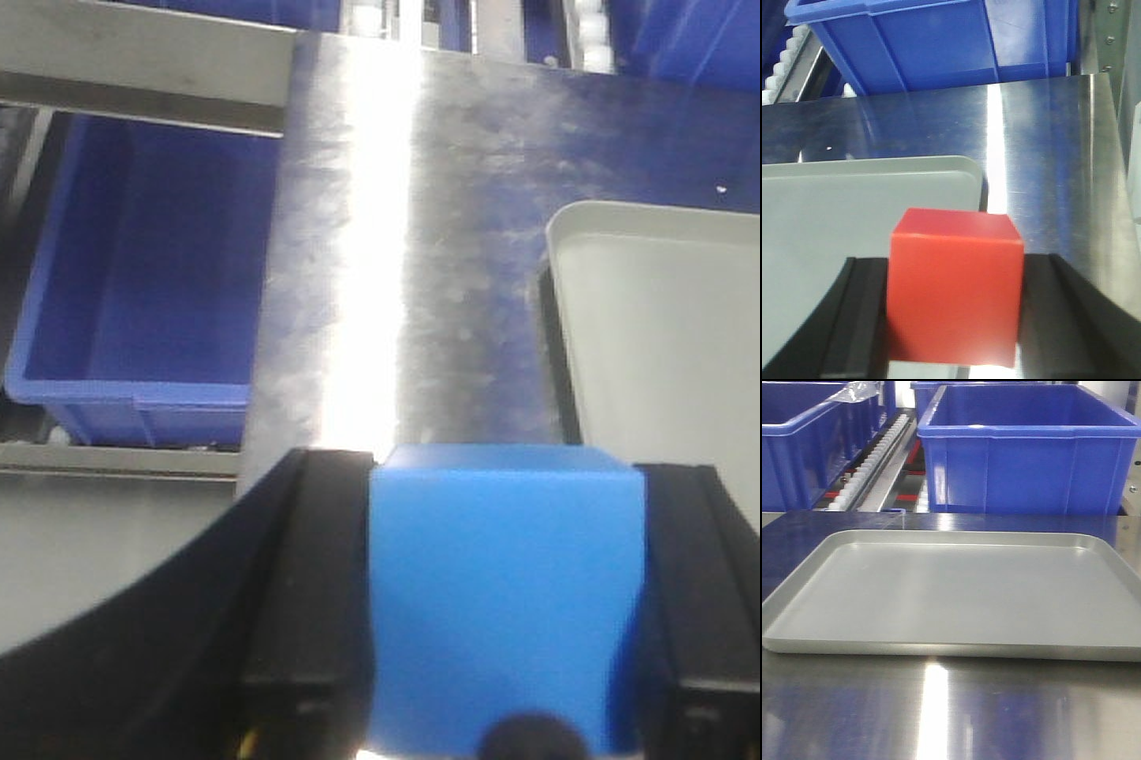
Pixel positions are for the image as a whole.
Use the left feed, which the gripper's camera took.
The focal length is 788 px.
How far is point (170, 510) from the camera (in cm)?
103.8
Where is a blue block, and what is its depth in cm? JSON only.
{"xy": [507, 547], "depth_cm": 9.3}
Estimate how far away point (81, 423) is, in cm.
84.1
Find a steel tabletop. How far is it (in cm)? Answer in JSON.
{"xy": [420, 268], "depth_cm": 38.2}
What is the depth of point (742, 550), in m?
0.095
